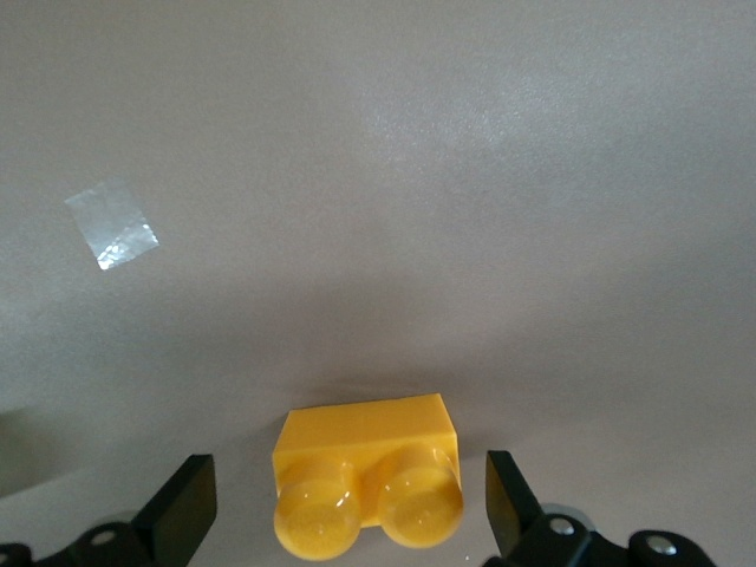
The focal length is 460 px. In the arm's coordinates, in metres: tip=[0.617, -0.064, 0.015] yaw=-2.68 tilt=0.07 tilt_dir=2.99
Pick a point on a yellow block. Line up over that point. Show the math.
Yellow block: at (369, 463)
Spot straight below the gripper: (352, 461)
Gap right in the image ≈ 0.006 m
Gap up in the image ≈ 0.005 m
Image right, in the arm's axes = (cos(yaw), sin(yaw)) = (cos(-2.68), sin(-2.68)) = (-0.895, -0.445)
Image up, in the arm's axes = (-sin(yaw), cos(yaw)) = (0.445, -0.895)
Move = gap right × image right + gap up × image up = 0.006 × (-0.895, -0.445) + 0.005 × (0.445, -0.895) = (-0.003, -0.007) m
Goal = tip + move = (0.617, -0.064) + (-0.003, -0.007) = (0.614, -0.071) m
Length of the move = √((-0.003)² + (-0.007)²) = 0.008 m
Lined up before the move (within 0.02 m)? 0.008 < 0.02, so yes
